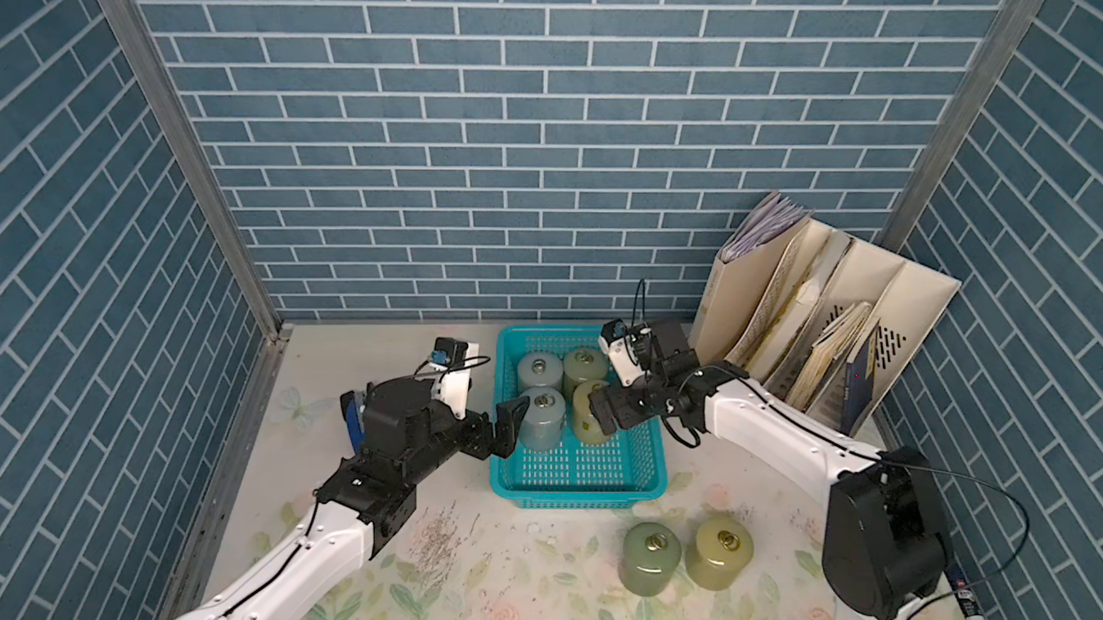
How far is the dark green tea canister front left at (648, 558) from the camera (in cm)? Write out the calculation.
True size ≈ 8.3 cm
Endpoints: (621, 544), (675, 571)
Size in pixels = √((675 − 621)² + (571 − 544)²) = 60 px
Focal length ≈ 600 px
Depth = focal length × true size ÷ size in pixels = 600 × 8.3 ÷ 60 = 83.0 cm
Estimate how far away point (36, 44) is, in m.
0.68
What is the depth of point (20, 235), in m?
0.66
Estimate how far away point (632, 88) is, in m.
0.91
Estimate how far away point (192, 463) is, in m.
1.00
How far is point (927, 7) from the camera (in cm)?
82.6
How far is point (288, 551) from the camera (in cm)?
51.6
